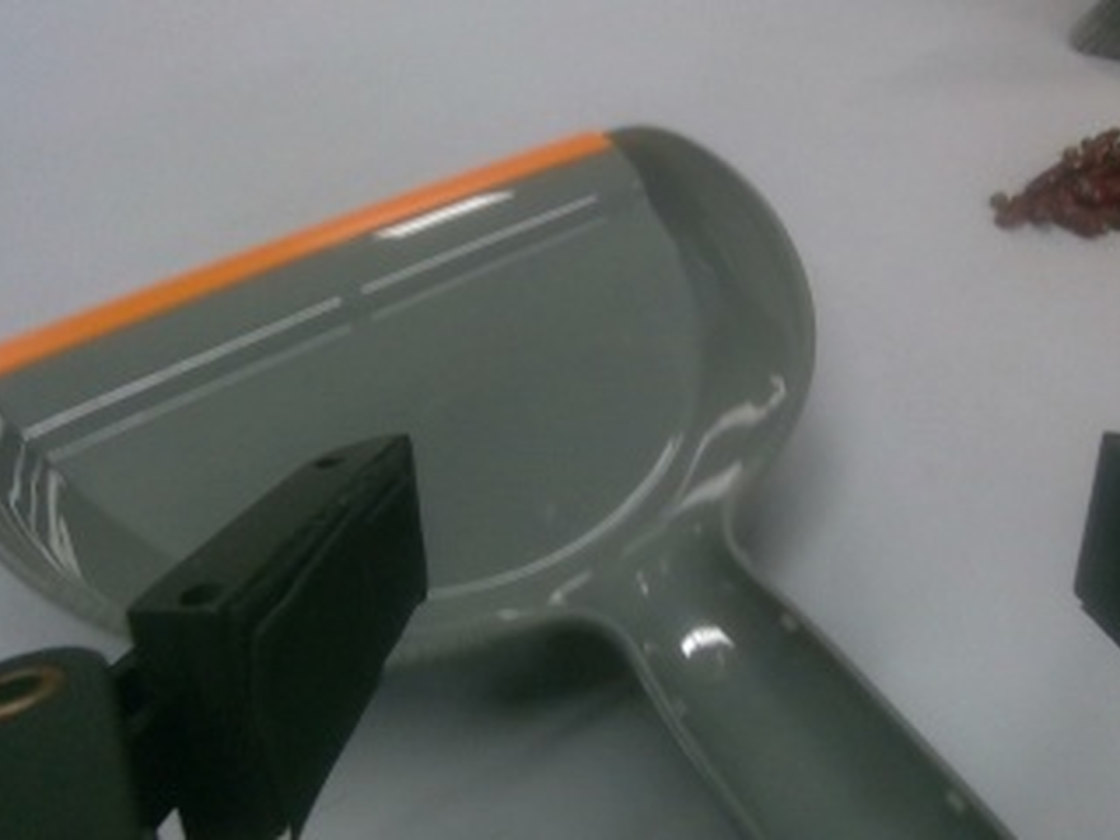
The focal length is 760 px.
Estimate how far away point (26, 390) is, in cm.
17.1
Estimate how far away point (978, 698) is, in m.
0.153
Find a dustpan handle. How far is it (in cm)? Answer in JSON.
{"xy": [817, 768], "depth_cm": 14.1}
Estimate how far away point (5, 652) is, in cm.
14.4
